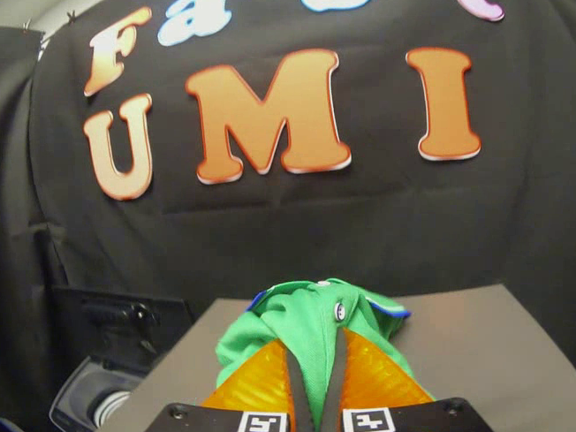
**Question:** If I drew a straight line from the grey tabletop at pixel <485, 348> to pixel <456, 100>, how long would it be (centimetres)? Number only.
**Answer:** 59.2

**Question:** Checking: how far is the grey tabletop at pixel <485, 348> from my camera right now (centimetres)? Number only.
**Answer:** 18.9

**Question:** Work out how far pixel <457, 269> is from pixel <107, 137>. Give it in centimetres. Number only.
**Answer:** 108.7

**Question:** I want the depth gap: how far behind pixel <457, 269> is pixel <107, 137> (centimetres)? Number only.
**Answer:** 11.8

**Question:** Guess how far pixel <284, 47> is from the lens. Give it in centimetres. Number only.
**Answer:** 57.3

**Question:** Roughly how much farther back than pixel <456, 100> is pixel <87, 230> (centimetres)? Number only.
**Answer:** 34.3

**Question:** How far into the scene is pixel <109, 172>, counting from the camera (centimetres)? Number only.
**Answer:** 77.3

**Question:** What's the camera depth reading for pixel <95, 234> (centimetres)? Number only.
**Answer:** 86.0

